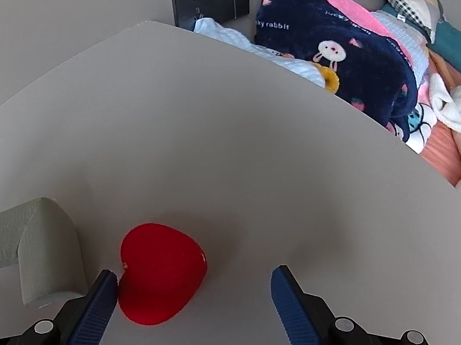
1. need width of the bright red heart-shaped cushion
Use metres.
0.038 m
2. Which has the larger distance to the camera, the table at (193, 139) or the navy blanket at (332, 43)?
The navy blanket
3. How far off is the table from the bright red heart-shaped cushion at (161, 273) in metres?
0.102 m
